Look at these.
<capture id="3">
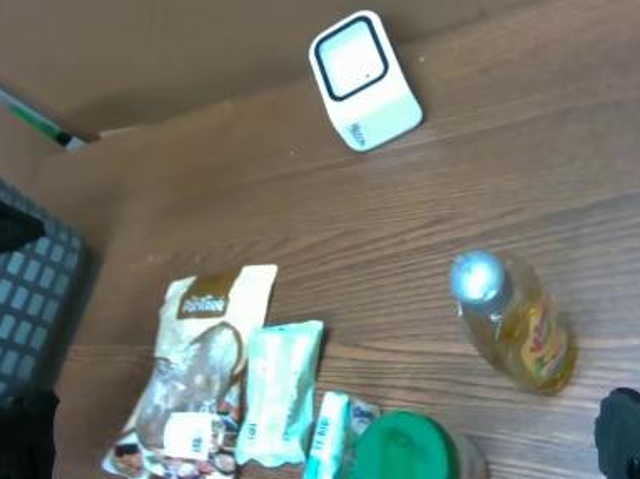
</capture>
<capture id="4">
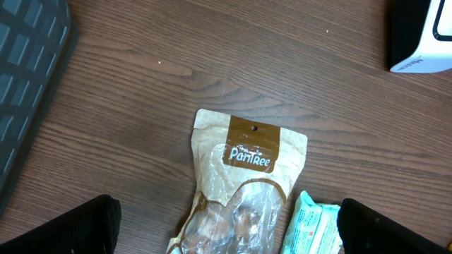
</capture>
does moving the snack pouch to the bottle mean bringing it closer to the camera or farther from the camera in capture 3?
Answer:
closer
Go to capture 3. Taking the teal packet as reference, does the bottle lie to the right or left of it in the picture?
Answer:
right
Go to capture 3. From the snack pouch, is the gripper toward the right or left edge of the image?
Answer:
right
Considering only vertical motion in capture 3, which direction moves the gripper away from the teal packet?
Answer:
up
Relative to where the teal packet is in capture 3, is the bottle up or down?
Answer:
up
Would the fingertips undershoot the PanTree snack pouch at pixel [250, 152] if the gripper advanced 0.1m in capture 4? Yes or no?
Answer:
yes
